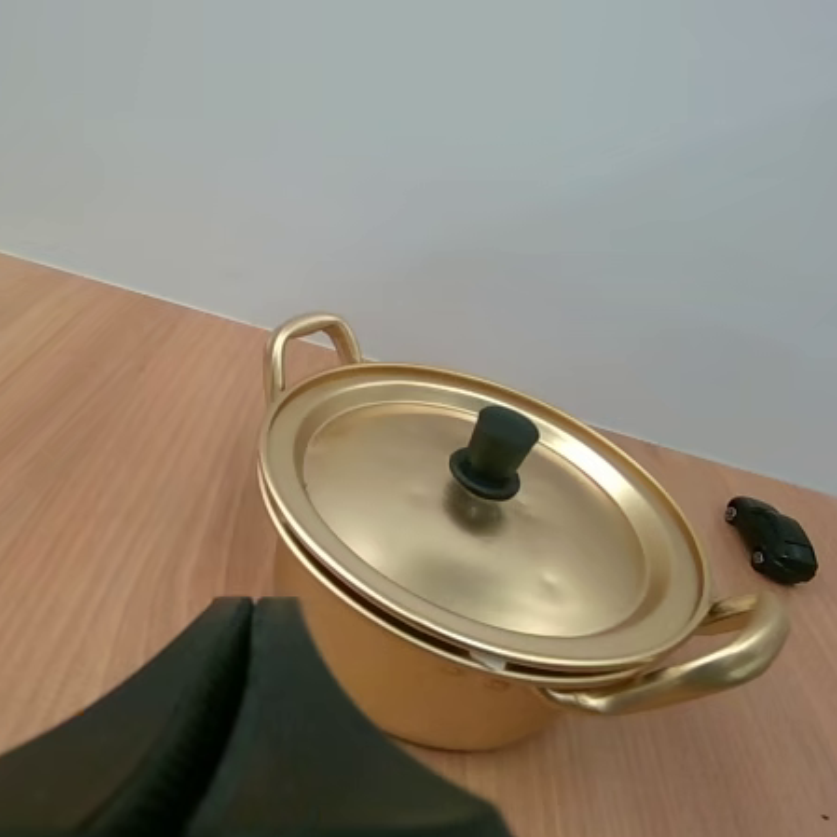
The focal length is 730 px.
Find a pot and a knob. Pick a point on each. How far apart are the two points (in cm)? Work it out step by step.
Pot: pixel (494, 576), depth ≈ 22.1 cm
Knob: pixel (485, 466), depth ≈ 24.7 cm
Offset across the image ≈ 3.3 cm
Depth offset = 24.7 - 22.1 = 2.6 cm
Straight-line distance = √(offset across the image² + depth offset²) = √(3.3² + 2.6²) = 4.2 cm
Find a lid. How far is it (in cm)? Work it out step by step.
Position in the image: (560, 563)
Edges: (266, 428), (705, 609)
Apparent span = √((705 - 266)² + (609 - 428)²) = 475 px
Physical span ≈ 15.2 cm
Depth = focal length × physical span / apparent span = 730 × 15.2 / 475 = 23.4 cm
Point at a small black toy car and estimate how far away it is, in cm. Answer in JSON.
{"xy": [776, 539], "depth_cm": 39.6}
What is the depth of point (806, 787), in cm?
28.5
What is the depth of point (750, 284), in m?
0.431
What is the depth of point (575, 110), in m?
0.394
